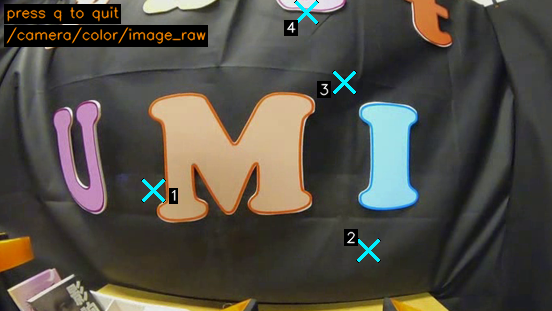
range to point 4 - 0.601m.
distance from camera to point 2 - 0.601m.
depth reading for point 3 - 0.600m.
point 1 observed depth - 0.555m.
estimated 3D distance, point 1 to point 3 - 0.535m.
